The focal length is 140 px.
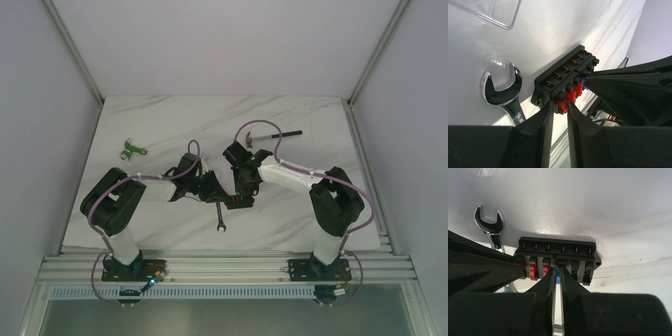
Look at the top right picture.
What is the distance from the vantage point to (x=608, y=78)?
5.59 inches

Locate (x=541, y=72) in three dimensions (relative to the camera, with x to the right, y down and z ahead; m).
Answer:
(-0.021, -0.013, 0.149)

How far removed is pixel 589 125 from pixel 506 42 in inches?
3.19

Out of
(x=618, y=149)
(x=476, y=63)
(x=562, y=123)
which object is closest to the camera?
(x=618, y=149)

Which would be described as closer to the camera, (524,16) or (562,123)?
(524,16)

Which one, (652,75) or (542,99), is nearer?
(652,75)

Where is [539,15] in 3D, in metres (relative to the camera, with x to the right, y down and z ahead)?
(-0.017, -0.058, 0.115)

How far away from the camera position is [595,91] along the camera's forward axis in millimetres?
160

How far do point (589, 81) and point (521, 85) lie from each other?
0.252ft

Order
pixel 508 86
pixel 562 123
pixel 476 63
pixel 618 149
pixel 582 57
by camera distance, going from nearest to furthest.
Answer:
pixel 618 149 < pixel 476 63 < pixel 508 86 < pixel 582 57 < pixel 562 123

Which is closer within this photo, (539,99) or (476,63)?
(476,63)

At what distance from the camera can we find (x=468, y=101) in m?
0.09

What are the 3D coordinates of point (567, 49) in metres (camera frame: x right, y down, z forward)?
(0.010, -0.045, 0.174)

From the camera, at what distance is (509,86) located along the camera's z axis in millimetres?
112

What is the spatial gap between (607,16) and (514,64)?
20.2cm

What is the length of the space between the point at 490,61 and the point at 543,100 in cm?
7.4

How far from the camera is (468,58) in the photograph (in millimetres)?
83

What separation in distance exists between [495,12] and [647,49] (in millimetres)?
665

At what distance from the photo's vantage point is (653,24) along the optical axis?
524mm

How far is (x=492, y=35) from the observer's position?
0.09m

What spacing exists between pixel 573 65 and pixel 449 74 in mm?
124

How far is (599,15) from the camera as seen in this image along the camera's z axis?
21.0cm

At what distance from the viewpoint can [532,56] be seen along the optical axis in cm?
12.8
